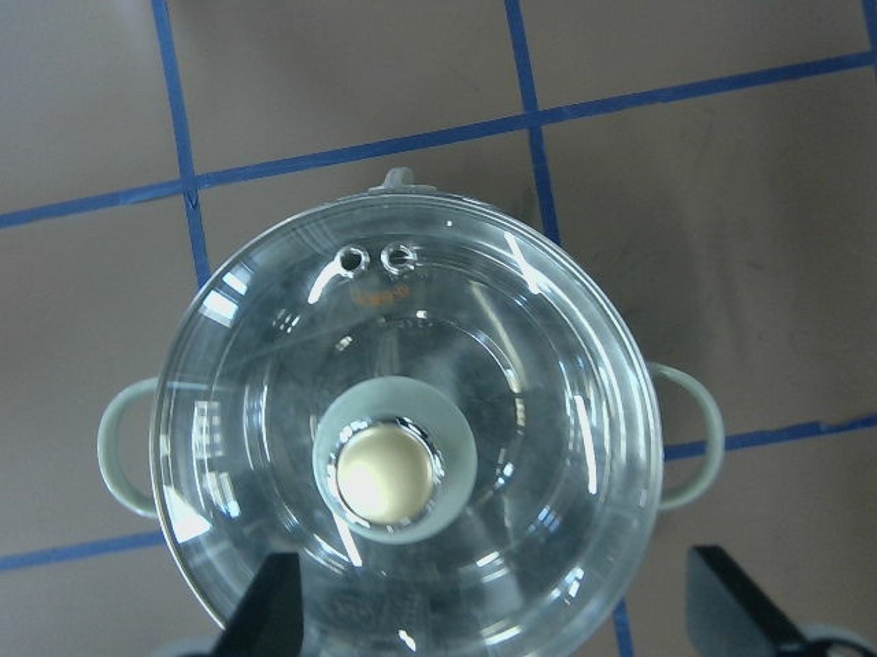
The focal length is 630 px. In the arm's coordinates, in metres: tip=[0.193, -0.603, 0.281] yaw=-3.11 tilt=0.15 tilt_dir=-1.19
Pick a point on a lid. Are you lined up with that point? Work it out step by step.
Lid: pixel (406, 400)
Where the gripper would land: (482, 433)
Gap right in the image: about -0.032 m
Gap up in the image: about 0.035 m
Image right, in the arm's axes = (cos(yaw), sin(yaw)) = (cos(-3.11), sin(-3.11)) = (-1.000, -0.032)
Image up, in the arm's axes = (-sin(yaw), cos(yaw)) = (0.032, -1.000)
Move = gap right * image right + gap up * image up = -0.032 * (-1.000, -0.032) + 0.035 * (0.032, -1.000) = (0.033, -0.034) m
New position = tip + move = (0.193, -0.603) + (0.033, -0.034) = (0.226, -0.637) m
Length of the move = sqrt(0.033^2 + (-0.034)^2) = 0.047 m
Lined up (within 0.02 m)? 0.047 >= 0.02, so no
